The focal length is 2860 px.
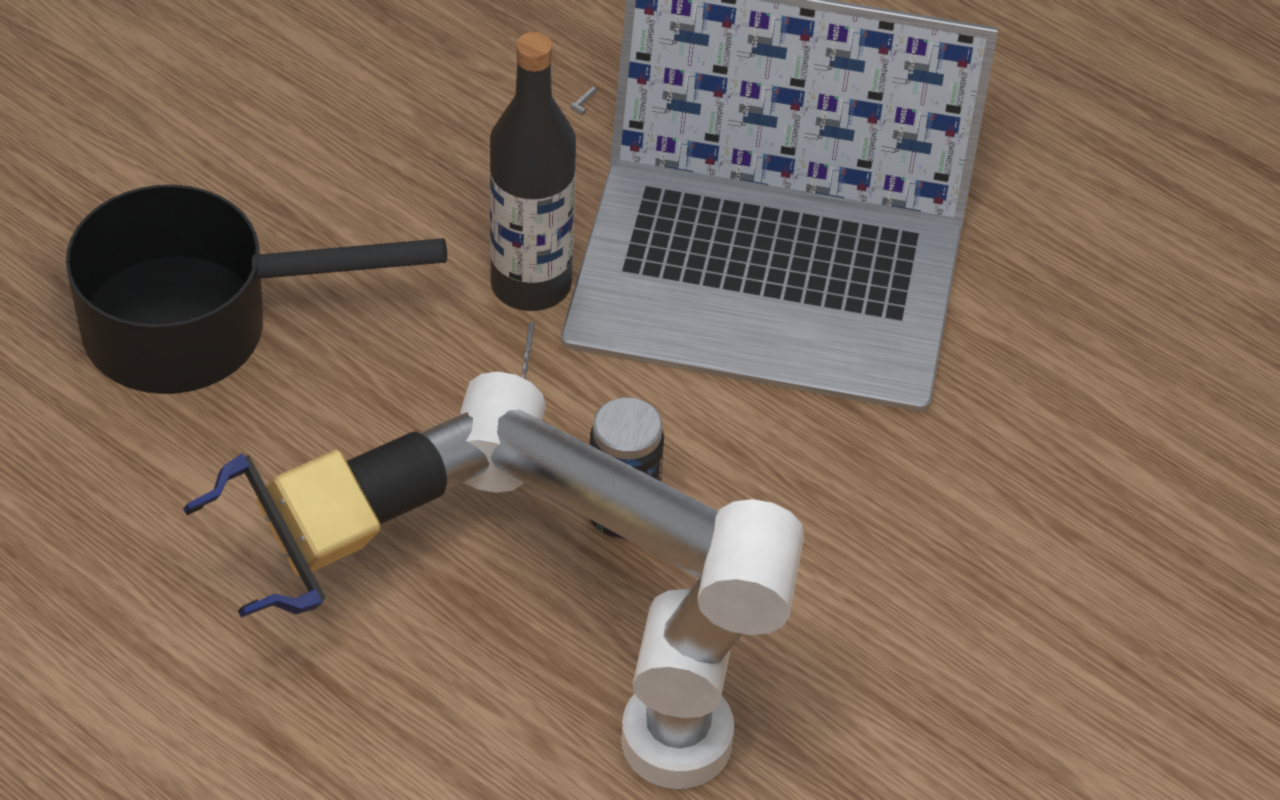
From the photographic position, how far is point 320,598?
2276 mm

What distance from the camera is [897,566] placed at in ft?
8.088

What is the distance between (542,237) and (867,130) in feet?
1.100

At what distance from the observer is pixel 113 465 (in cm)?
250.2

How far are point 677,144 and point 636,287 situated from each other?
16.0 cm

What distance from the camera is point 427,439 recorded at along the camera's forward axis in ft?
7.697

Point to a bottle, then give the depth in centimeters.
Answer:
(532, 188), 250.6 centimeters

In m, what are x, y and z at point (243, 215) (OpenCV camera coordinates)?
(-0.356, -0.166, 2.566)

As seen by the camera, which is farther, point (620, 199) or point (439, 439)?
point (620, 199)

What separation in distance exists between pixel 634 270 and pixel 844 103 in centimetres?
24.9

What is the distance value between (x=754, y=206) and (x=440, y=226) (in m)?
0.297

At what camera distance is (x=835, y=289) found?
264.7 cm

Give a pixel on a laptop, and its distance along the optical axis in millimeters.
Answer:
(785,194), 2720 millimeters

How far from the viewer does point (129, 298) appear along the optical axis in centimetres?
261.9

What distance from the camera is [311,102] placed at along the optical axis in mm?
2793

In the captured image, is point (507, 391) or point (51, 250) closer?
point (507, 391)

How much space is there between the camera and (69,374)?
2565 millimetres

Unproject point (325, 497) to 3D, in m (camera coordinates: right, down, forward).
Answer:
(-0.252, 0.078, 2.288)

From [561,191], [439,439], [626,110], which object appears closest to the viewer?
[439,439]
